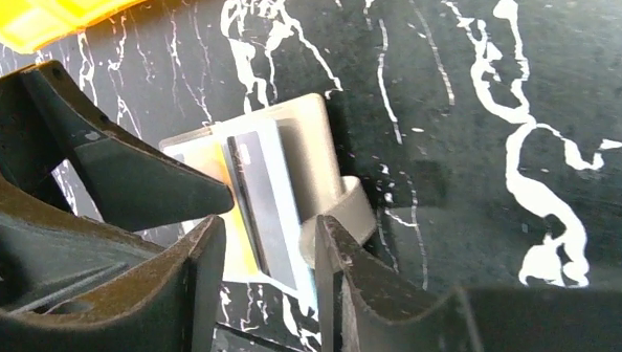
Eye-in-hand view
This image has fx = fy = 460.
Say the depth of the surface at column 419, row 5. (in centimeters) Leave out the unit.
18.5
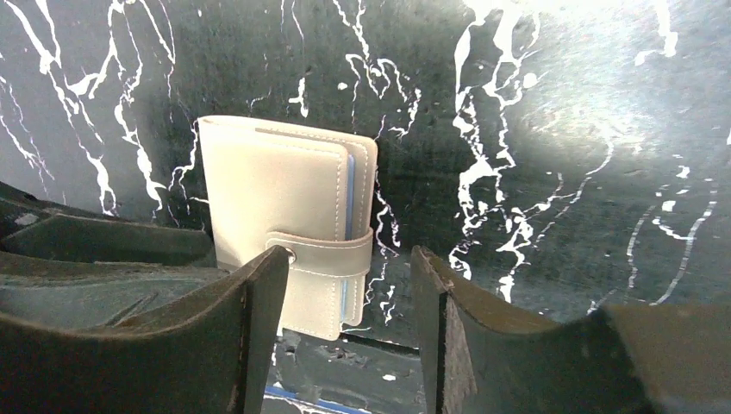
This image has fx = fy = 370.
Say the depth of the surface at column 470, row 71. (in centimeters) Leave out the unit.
14.0
